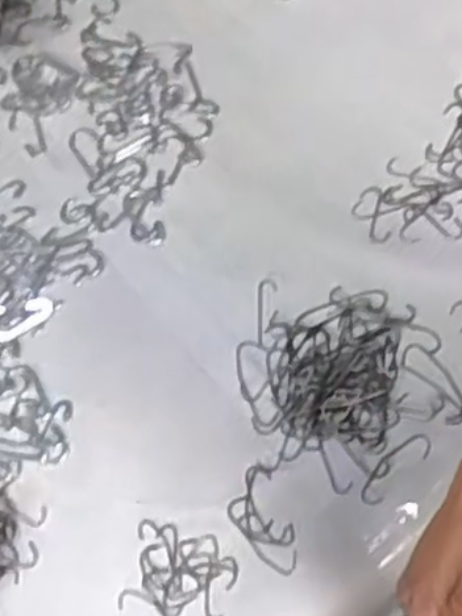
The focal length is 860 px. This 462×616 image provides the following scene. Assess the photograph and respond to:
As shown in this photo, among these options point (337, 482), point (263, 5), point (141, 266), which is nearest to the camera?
point (337, 482)

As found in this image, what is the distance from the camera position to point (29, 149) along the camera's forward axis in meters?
0.552

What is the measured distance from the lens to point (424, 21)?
54.4 centimetres

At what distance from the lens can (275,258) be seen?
491 mm

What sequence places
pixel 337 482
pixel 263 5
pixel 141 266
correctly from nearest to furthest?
pixel 337 482, pixel 141 266, pixel 263 5

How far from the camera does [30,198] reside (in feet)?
1.761

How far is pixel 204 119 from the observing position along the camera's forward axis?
0.539m

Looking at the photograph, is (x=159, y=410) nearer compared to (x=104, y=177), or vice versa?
(x=159, y=410)

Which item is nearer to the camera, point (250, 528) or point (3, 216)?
point (250, 528)

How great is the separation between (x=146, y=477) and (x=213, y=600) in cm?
7.6

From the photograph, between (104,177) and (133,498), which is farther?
(104,177)

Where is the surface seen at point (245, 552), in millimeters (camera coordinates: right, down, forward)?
(7, 125, 430)

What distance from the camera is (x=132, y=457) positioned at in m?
0.465

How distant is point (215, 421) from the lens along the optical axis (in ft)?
1.516

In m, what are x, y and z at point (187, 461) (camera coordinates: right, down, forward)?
(-0.023, 0.082, 0.458)

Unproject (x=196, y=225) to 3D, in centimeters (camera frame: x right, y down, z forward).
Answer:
(-1.9, -4.6, 51.2)

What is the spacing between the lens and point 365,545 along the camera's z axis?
1.378 ft

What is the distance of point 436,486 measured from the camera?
429 mm

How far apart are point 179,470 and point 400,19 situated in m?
0.311

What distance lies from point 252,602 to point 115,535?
8.2 centimetres

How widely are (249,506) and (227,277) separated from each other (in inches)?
5.16

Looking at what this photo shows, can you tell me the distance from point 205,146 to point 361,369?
17.0cm

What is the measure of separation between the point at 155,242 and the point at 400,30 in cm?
20.2
